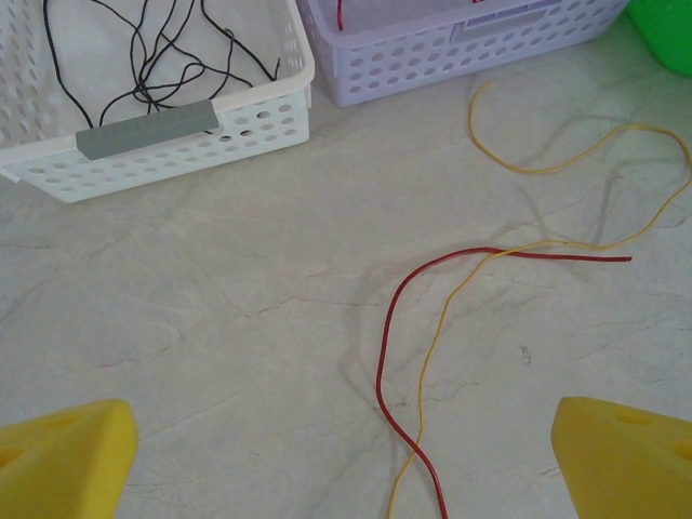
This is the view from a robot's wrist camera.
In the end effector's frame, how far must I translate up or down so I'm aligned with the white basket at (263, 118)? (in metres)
0.034 m up.
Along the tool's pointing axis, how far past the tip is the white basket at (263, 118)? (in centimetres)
About 22.3 cm.
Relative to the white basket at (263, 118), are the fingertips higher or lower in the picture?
Lower.
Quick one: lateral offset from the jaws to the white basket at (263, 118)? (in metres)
0.050 m left.
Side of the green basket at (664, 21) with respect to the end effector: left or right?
Right.
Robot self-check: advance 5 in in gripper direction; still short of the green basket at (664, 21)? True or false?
True.
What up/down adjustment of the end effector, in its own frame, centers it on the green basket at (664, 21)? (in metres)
0.096 m up.
